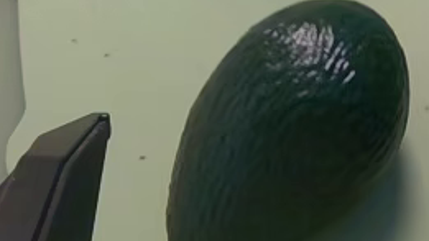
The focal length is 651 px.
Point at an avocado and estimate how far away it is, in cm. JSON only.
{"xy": [290, 133], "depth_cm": 16.4}
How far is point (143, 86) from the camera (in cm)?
24.3
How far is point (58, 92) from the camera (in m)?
0.25
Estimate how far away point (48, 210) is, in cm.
9.2
